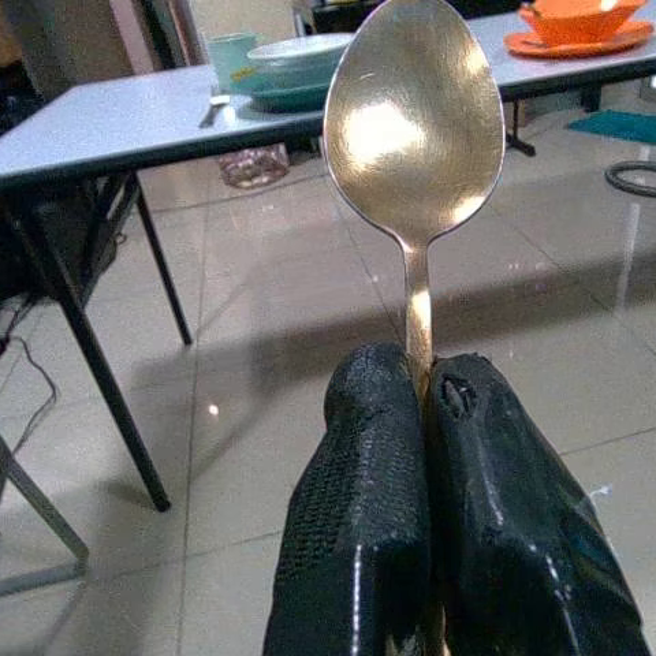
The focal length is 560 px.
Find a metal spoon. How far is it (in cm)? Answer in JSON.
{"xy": [412, 125], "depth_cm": 11.8}
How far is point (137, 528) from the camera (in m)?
0.96
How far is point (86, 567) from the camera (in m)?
0.91
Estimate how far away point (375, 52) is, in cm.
11.9
